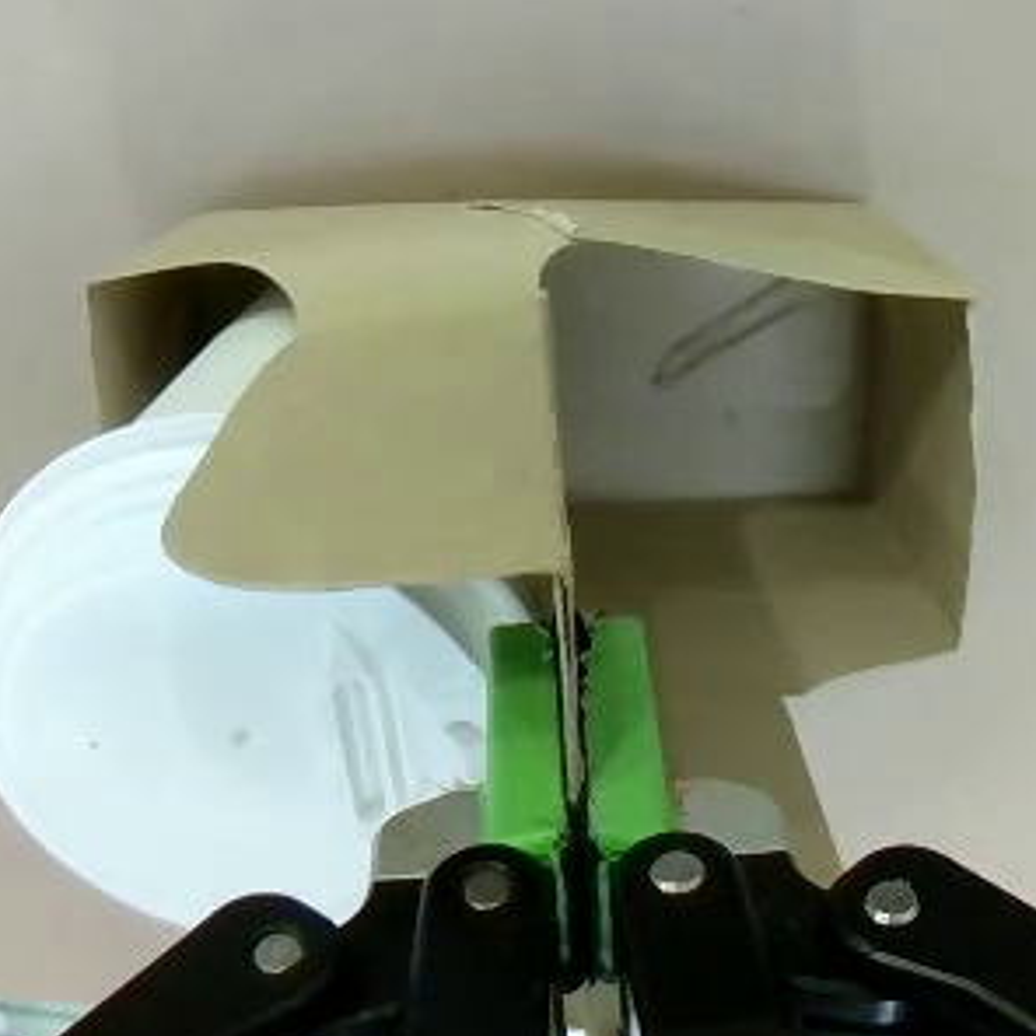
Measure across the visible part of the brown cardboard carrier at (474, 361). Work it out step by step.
Physical size ≈ 20.6 cm
Edge pixels: (191, 222), (964, 602)
Size in pixels = √((964 - 191)² + (602 - 222)²) = 861 px
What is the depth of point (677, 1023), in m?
0.09
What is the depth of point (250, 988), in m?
0.09
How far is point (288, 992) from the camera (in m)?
0.09
